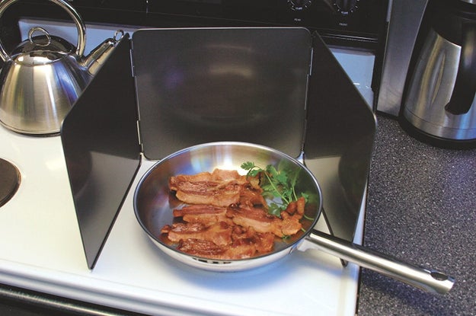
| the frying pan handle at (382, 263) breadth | 2.2 centimetres |
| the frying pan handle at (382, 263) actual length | 18.7 centimetres |
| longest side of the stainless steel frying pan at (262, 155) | 46.4 centimetres |
